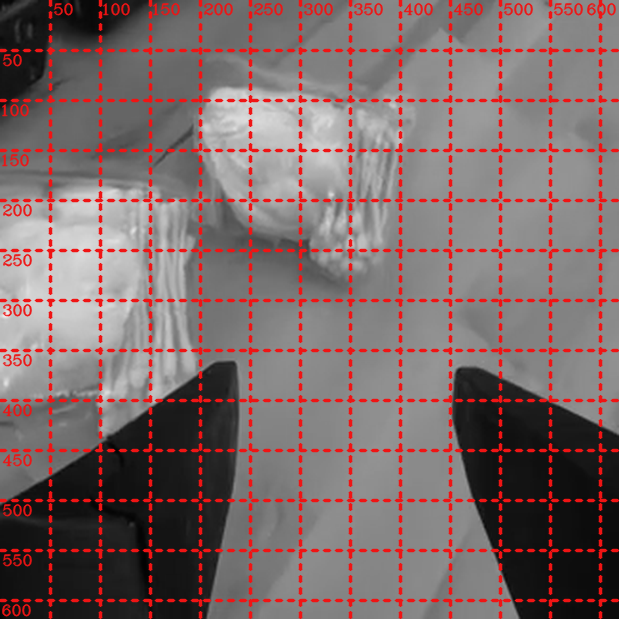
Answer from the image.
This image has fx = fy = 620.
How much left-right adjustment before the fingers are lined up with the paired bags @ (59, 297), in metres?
Roughly 0.082 m to the left for the paired bags @ (59, 297).

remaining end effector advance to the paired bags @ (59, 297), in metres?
The paired bags @ (59, 297): 0.079 m.

